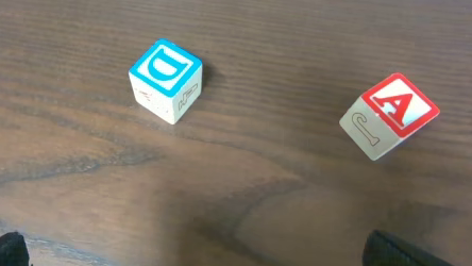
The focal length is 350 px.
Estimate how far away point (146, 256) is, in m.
0.17
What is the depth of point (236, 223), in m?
0.17
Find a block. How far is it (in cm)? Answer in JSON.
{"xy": [392, 109], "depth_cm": 17.2}
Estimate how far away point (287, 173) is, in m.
0.19
